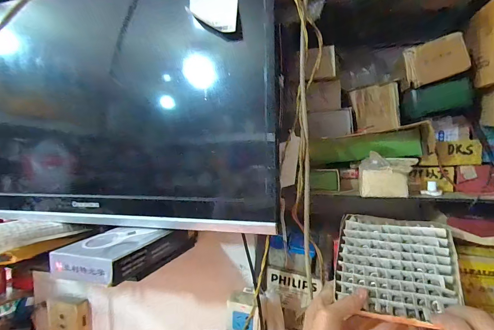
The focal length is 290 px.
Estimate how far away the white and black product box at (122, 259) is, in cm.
45.0
